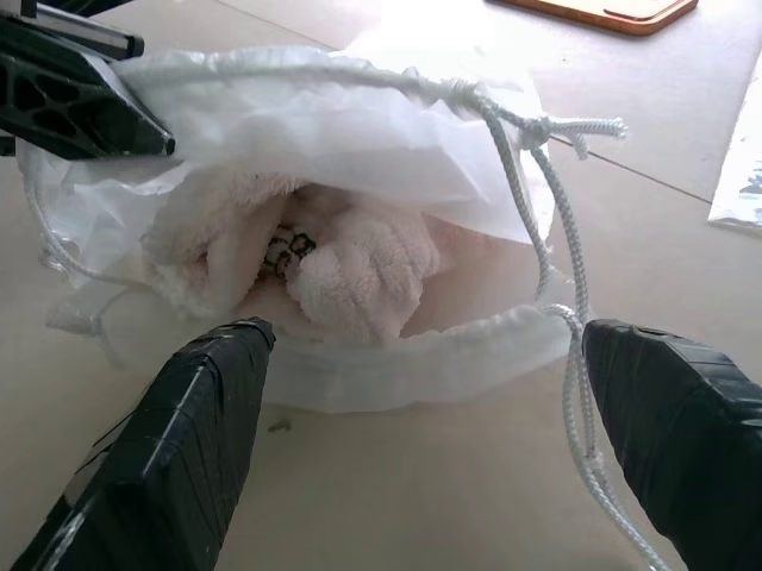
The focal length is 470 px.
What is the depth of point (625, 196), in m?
0.234
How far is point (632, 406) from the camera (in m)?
0.081
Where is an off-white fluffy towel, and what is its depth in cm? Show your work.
Position in the image: (355, 290)
Opposite edges: (150, 228), (424, 281)
Size in pixels = √((424 − 150)² + (281 − 228)²) = 279 px
Actual size ≈ 8.7 cm
Distance from the camera = focal length × actual size / size in pixels = 470 × 8.7 / 279 = 14.7 cm
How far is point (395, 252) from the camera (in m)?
0.141
